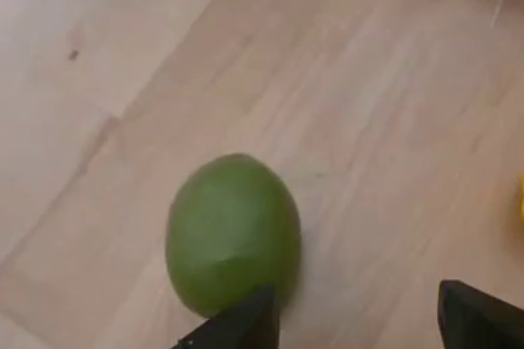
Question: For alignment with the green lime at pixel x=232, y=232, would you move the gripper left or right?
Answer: Left.

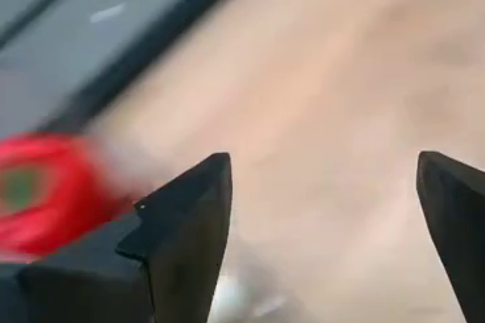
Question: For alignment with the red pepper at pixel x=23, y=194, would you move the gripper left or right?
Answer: Left.

